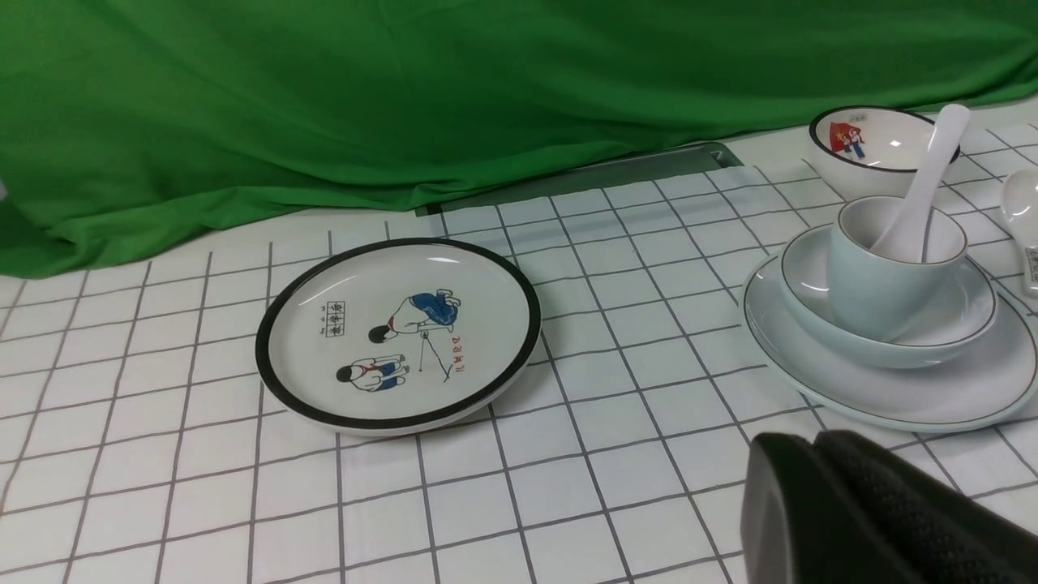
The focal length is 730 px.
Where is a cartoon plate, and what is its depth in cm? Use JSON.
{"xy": [401, 329], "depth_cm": 50.7}
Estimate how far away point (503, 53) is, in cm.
59.6
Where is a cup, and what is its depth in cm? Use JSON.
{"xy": [881, 286], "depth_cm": 43.6}
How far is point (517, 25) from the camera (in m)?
0.585
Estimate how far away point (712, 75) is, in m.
0.659
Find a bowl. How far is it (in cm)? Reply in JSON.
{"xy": [870, 140], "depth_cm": 64.6}
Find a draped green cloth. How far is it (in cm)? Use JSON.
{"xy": [211, 114], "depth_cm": 58.7}
